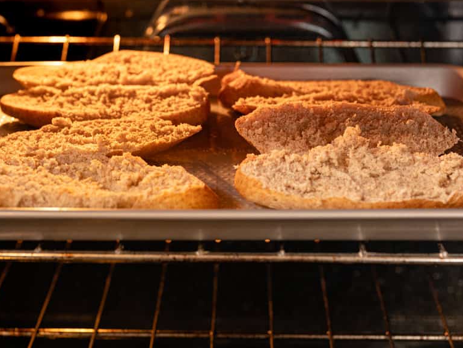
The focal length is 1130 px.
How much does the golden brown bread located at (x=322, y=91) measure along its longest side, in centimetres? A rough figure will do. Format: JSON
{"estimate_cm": 17}

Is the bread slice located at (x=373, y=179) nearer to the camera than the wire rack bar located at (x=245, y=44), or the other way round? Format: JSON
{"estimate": "bread slice"}

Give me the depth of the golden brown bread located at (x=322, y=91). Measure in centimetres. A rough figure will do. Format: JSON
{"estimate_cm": 87}

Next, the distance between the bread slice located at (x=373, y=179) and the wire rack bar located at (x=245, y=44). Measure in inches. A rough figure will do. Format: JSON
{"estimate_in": 11}

